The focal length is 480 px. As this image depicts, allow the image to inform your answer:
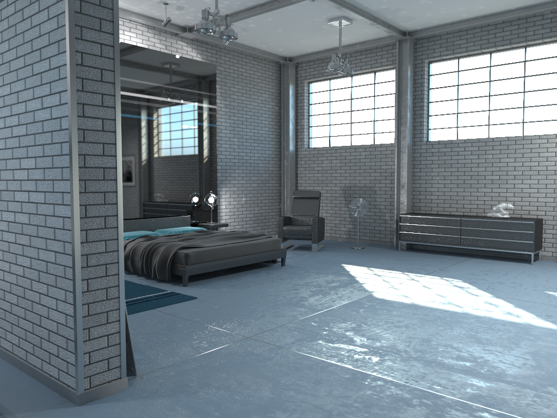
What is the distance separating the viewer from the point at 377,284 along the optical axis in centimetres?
599

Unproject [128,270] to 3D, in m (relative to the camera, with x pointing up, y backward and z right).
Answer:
(-0.89, -6.95, -2.16)

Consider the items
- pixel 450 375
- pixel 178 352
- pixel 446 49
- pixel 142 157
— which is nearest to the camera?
pixel 450 375

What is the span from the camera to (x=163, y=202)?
840cm

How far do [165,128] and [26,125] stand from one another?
5.37 meters

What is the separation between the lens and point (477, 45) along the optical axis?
8267mm

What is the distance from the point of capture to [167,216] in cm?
847

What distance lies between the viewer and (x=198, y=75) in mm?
8888

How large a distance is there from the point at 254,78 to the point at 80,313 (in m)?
8.19

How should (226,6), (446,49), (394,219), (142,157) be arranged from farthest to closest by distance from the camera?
(394,219) > (446,49) > (142,157) > (226,6)

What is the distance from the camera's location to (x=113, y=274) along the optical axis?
2926 millimetres

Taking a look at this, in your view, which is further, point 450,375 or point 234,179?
point 234,179

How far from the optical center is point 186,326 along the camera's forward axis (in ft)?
14.1

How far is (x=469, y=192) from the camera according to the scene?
8464 mm

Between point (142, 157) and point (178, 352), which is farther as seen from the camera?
point (142, 157)

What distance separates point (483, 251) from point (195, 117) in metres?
5.65

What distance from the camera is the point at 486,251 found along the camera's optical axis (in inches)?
328

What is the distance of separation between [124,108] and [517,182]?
21.4ft

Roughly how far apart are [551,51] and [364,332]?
625 cm

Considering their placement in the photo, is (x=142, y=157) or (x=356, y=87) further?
(x=356, y=87)

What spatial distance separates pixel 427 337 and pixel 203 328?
1.91m

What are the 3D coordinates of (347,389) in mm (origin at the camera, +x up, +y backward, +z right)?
(-1121, -2998, 431)

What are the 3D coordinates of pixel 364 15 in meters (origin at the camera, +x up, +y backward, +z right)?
(3.12, -7.79, 1.39)
